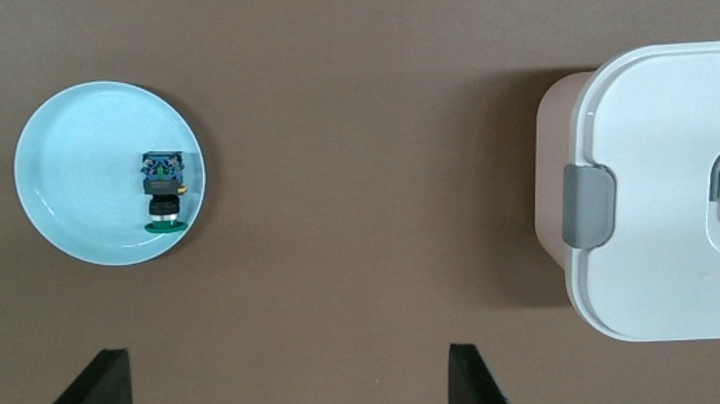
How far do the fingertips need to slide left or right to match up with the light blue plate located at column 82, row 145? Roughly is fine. left: 0.23 meters
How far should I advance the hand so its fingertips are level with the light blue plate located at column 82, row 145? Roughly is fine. ~0.37 meters
